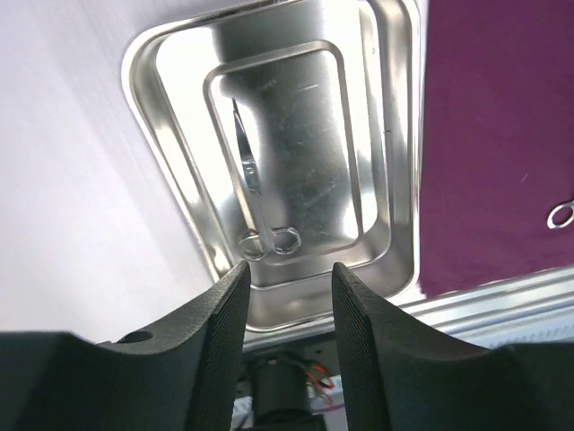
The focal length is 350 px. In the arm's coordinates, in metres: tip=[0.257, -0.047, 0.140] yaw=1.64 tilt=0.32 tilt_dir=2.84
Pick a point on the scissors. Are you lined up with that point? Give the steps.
Scissors: pixel (554, 226)
Where the gripper would land: (270, 150)
Error right in the picture ≈ 0.276 m
Error up in the picture ≈ -0.089 m
Picture right, in the arm's axes = (cos(yaw), sin(yaw)) = (cos(1.64), sin(1.64)) = (-0.069, 0.998)
Picture up, in the arm's axes = (-sin(yaw), cos(yaw)) = (-0.998, -0.069)
Move = error right · picture right + error up · picture up = 0.276 · (-0.069, 0.998) + (-0.089) · (-0.998, -0.069) = (0.070, 0.282) m
Target = tip + move = (0.257, -0.047) + (0.070, 0.282) = (0.327, 0.235) m
Distance to move = √(0.070² + 0.282²) = 0.291 m
Lined up (within 0.02 m)? 0.291 ≥ 0.02, so no
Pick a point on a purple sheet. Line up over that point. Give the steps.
Purple sheet: pixel (499, 147)
Where the gripper would land: (270, 150)
Error right in the picture ≈ 0.186 m
Error up in the picture ≈ -0.004 m
Picture right, in the arm's axes = (cos(yaw), sin(yaw)) = (cos(1.64), sin(1.64)) = (-0.069, 0.998)
Picture up, in the arm's axes = (-sin(yaw), cos(yaw)) = (-0.998, -0.069)
Move = error right · picture right + error up · picture up = 0.186 · (-0.069, 0.998) + (-0.004) · (-0.998, -0.069) = (-0.009, 0.186) m
Target = tip + move = (0.257, -0.047) + (-0.009, 0.186) = (0.248, 0.139) m
Distance to move = √((-0.009)² + 0.186²) = 0.186 m
Lined up to begin with (within 0.02 m)? 0.186 ≥ 0.02, so no
